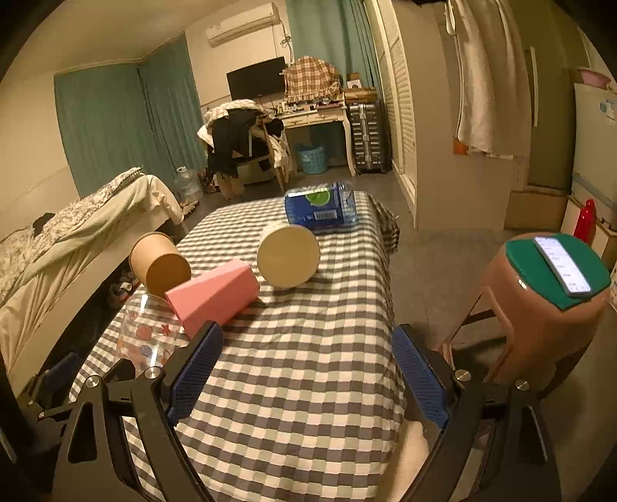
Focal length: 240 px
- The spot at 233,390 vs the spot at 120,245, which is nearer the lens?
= spot at 233,390
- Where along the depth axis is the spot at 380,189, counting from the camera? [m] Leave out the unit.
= 1.81
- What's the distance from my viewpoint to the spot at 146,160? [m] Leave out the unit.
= 2.62
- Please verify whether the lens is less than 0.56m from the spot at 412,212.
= no
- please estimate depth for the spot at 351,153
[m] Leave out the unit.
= 2.09
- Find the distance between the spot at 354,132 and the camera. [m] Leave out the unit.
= 1.94
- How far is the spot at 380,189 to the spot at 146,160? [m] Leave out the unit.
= 3.14
